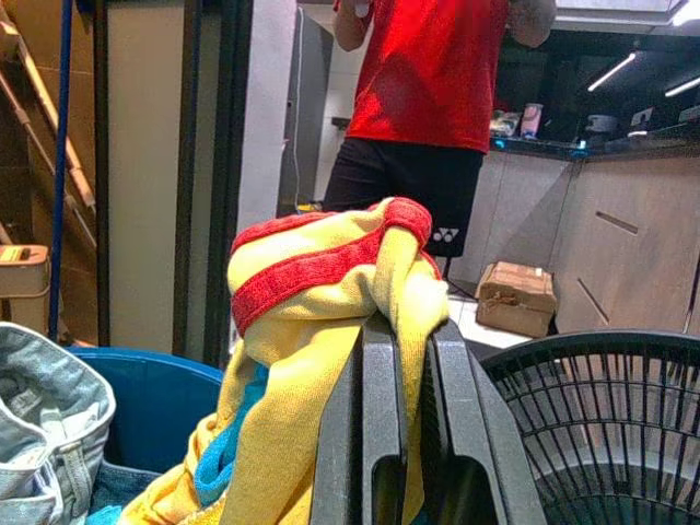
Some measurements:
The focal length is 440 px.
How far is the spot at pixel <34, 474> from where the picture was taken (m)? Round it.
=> 0.26 m
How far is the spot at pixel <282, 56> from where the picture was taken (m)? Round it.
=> 1.14 m
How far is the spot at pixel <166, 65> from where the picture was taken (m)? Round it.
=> 0.91 m
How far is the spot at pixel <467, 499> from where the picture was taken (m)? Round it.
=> 0.07 m
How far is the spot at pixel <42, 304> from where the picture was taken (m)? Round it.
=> 1.13 m
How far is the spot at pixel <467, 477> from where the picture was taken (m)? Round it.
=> 0.07 m
